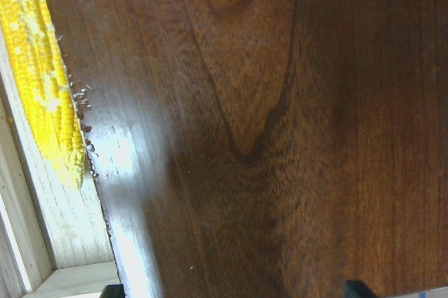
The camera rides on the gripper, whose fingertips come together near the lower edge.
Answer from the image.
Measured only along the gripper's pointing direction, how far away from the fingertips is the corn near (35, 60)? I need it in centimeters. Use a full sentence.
Measured along the approach axis, the fingertips are short of the corn near (35, 60) by 10.3 centimeters.
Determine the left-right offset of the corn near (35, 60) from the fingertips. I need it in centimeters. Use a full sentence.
The side-to-side move that centers the gripper on the corn near (35, 60) is 13.1 centimeters to the left.
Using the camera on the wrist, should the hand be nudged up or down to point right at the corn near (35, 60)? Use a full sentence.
In the gripper's camera frame, the direction toward the corn near (35, 60) is up.
